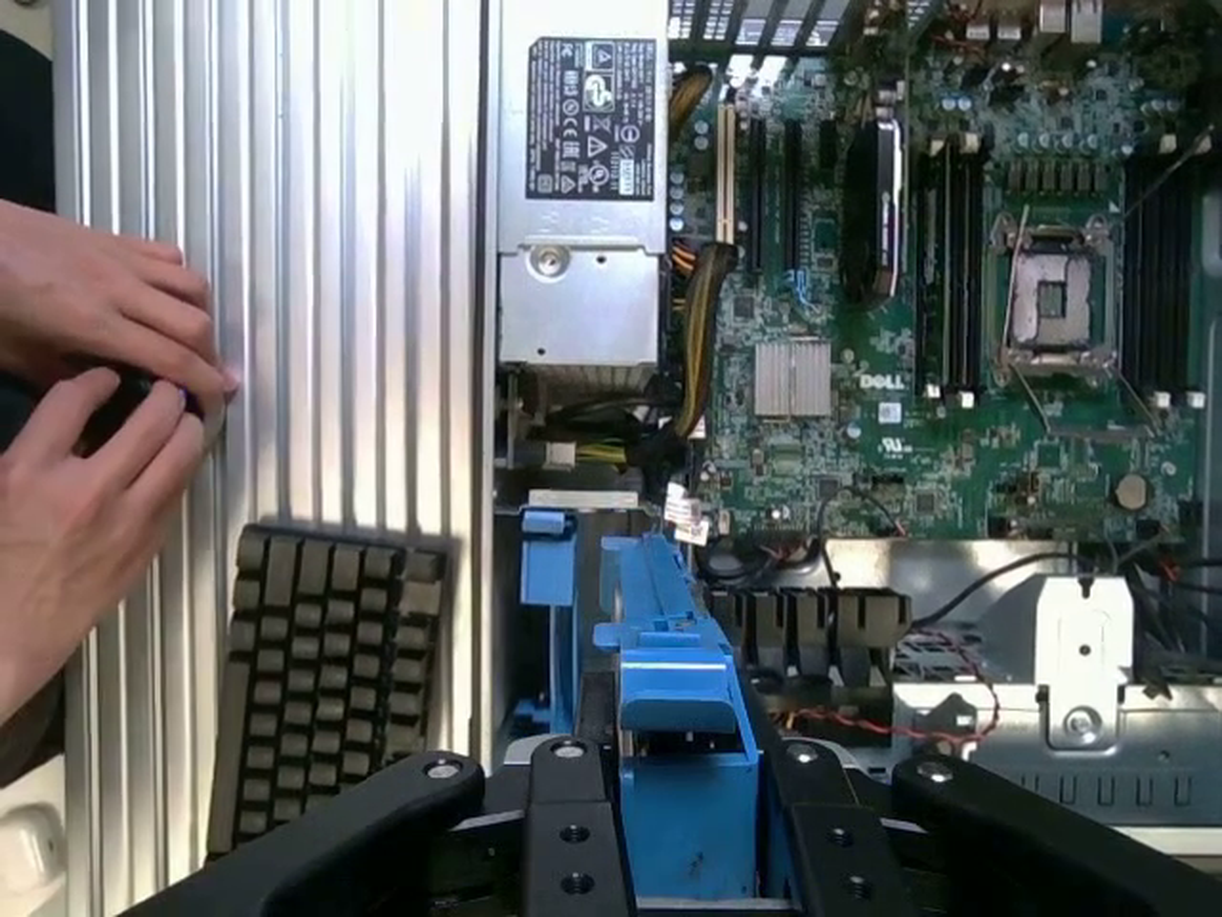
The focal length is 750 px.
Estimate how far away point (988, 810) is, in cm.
9.0
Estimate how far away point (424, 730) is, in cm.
44.4
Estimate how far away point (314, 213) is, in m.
0.466
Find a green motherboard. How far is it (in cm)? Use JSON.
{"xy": [1083, 457], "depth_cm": 44.7}
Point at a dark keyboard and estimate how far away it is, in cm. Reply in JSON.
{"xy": [333, 629], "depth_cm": 43.6}
